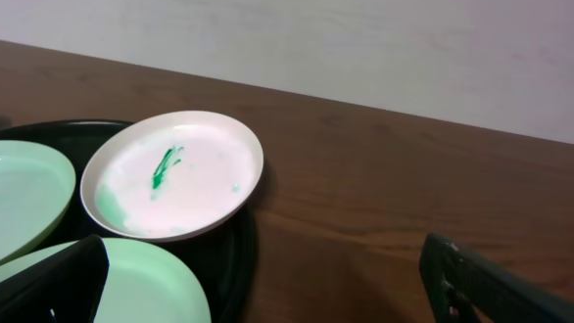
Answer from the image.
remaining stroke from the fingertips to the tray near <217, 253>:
5.6 in.
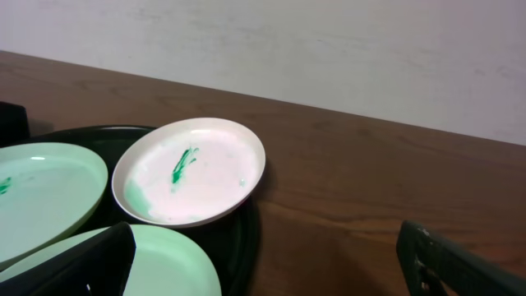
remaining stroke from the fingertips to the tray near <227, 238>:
5.6 in.
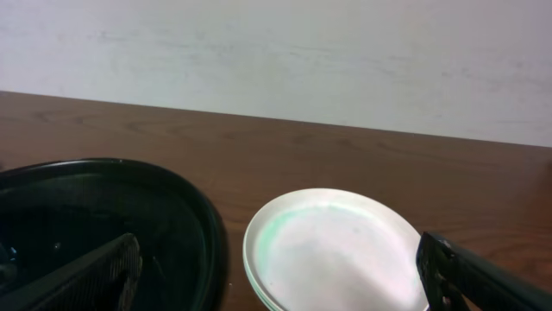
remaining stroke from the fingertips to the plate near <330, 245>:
6.6 in.
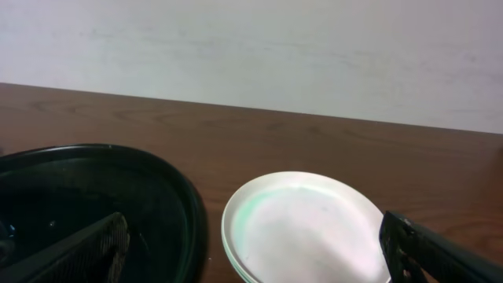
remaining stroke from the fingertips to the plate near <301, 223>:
6.6 in.
